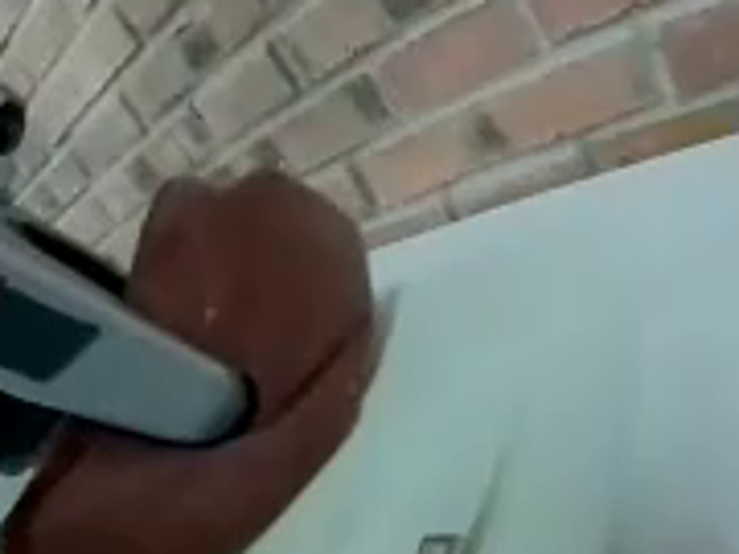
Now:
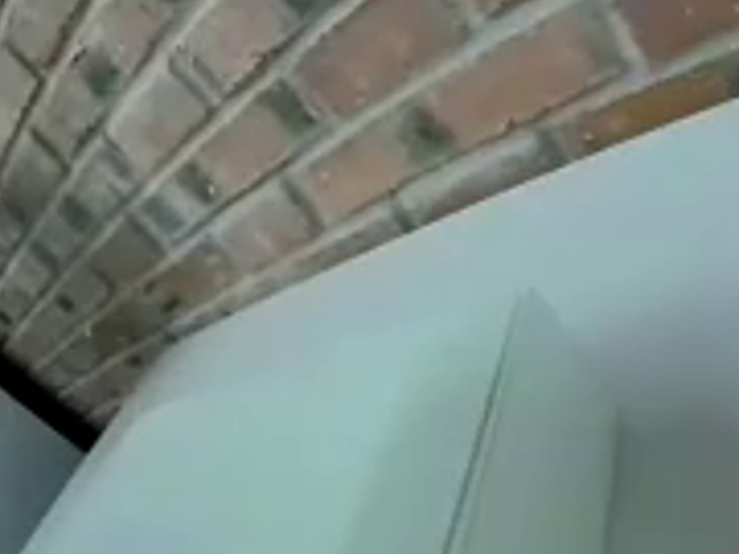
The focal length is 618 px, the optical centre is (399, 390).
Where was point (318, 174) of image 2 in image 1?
[381, 161]
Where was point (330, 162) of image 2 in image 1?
[395, 151]
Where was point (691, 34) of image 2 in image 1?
[716, 77]
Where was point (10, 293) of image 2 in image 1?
hidden
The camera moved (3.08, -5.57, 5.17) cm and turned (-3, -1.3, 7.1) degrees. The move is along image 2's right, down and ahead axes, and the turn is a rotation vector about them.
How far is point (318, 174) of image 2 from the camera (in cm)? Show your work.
In image 1: (381, 161)
Lens distortion: too large to triangulate
Estimated depth ≈ 41.9 cm
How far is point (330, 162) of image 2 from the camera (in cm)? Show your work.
In image 1: (395, 151)
Lens distortion: too large to triangulate
Estimated depth ≈ 40.7 cm
